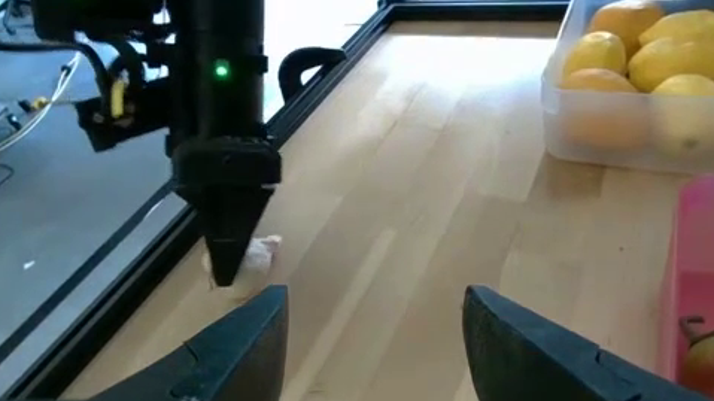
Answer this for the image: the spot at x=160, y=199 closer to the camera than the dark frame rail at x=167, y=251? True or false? False
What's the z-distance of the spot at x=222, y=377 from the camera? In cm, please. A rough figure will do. 6
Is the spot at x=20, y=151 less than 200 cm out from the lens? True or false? False
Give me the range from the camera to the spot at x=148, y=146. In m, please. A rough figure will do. 2.36
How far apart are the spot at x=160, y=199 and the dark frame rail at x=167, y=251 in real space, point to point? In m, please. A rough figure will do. 1.76
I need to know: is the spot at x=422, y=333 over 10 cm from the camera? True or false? True
